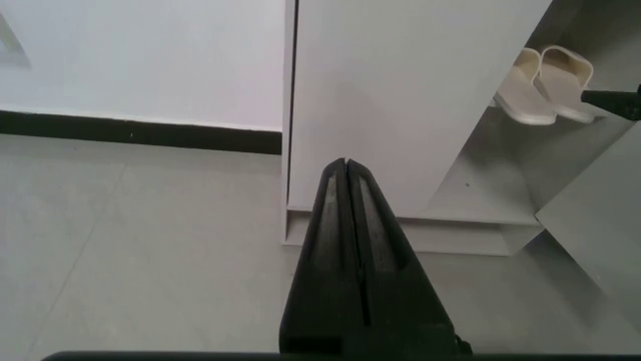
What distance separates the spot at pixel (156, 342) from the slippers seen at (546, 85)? Roughly 63.9 centimetres in a straight line.
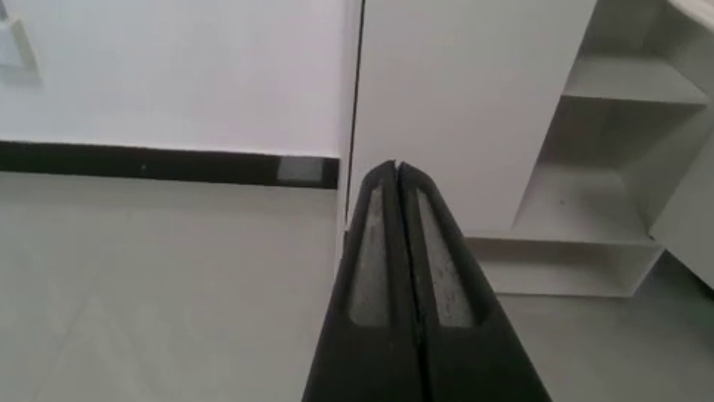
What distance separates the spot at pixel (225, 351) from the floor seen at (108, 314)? Roughly 16.7 centimetres in a straight line.
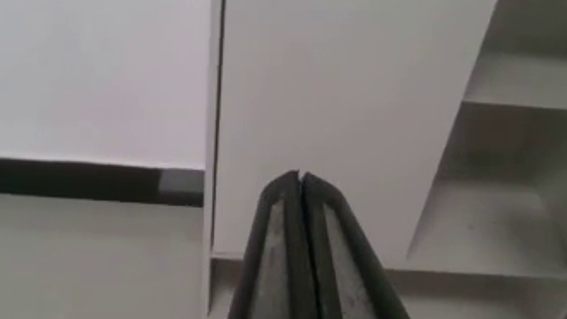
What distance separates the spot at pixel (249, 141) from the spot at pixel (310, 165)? Roughly 6.4 centimetres in a straight line.
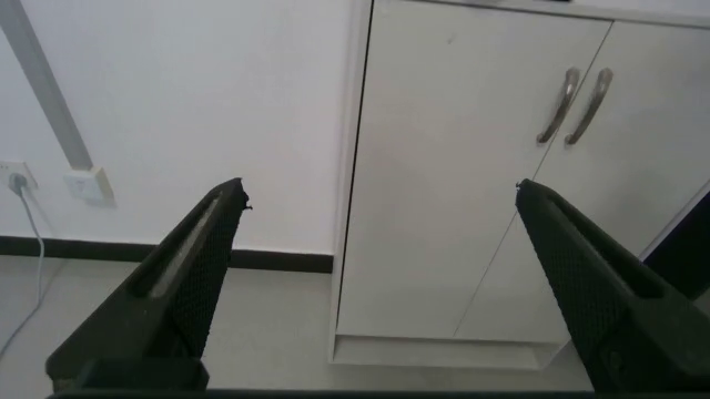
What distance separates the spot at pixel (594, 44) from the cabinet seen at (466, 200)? Roughly 20.1 centimetres in a straight line.
